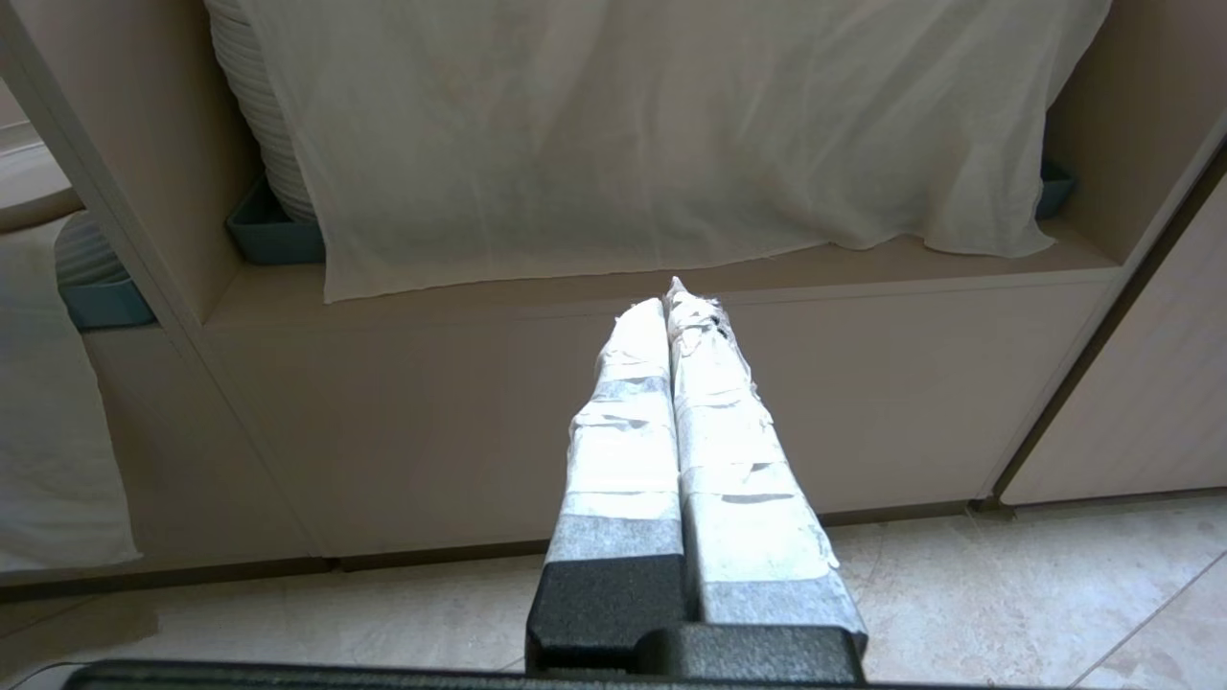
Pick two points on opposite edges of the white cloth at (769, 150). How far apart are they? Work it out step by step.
Real span ≈ 64.4 cm
Edge pixels: (296, 150), (1040, 150)
Span in pixels = 1040 - 296 = 744 px
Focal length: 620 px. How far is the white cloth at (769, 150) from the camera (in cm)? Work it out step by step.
Distance from the camera = focal length × real span / span in pixels = 620 × 64.4 / 744 = 53.7 cm
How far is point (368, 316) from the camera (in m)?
0.530
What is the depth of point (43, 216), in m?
0.486
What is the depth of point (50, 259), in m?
0.476
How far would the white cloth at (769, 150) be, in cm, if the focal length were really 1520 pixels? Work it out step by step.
Distance from the camera = focal length × real span / span in pixels = 1520 × 64.4 / 744 = 131.6 cm
